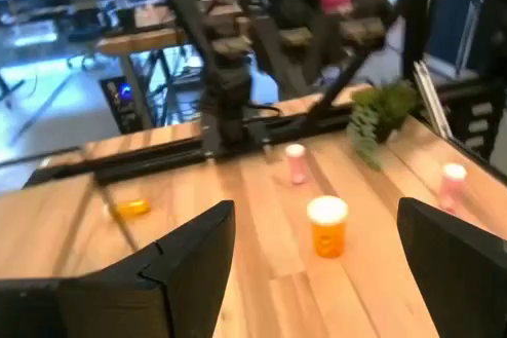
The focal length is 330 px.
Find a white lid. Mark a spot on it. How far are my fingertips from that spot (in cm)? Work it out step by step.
Where the fingertips would meet: at (316, 214), depth ~ 11.0 cm
White lid: at (326, 208), depth ~ 39.1 cm
Forward = object depth - fingertip depth = 39.1 - 11.0 = 28.1 cm
Right of the fingertips ~ 3.8 cm
Down from the fingertips ~ 4.2 cm
Distance = sqrt(forward**2 + right**2 + down**2) = sqrt(28.1**2 + 3.8**2 + 4.2**2) = 28.7 cm
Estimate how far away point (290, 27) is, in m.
0.32
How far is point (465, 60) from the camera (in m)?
2.90
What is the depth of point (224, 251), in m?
0.09
